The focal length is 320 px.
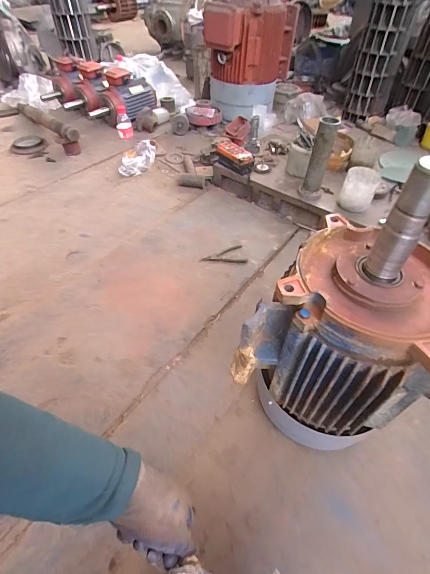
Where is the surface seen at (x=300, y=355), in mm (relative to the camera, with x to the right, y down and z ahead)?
(121, 97, 446)

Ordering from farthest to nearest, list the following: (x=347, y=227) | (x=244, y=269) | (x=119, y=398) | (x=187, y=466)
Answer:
(x=244, y=269) → (x=119, y=398) → (x=187, y=466) → (x=347, y=227)

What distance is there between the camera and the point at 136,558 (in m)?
0.511

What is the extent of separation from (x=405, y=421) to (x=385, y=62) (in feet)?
5.674

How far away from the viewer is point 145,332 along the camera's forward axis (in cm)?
79.2

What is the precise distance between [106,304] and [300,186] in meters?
0.780

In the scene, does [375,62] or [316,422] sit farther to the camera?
[375,62]

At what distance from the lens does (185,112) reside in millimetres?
1649

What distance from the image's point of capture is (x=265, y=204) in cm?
122.9

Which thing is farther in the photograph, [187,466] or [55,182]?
[55,182]

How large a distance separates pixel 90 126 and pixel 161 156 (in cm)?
48.8

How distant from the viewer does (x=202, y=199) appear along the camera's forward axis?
120.6cm

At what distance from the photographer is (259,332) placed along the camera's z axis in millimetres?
501

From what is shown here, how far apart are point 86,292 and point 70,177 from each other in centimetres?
66.8

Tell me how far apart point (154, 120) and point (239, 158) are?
2.316 ft

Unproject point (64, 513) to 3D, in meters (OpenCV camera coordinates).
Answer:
(-0.156, 0.234, 0.327)

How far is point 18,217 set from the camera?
43.26 inches

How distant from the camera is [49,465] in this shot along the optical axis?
0.300 metres

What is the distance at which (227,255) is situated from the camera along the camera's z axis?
99.5 centimetres

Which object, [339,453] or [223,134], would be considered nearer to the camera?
[339,453]

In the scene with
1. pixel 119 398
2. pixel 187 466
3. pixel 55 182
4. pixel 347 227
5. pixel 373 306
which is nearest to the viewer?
pixel 373 306

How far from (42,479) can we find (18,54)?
226.9 centimetres

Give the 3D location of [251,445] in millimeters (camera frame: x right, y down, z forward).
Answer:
(74, 319, 634)
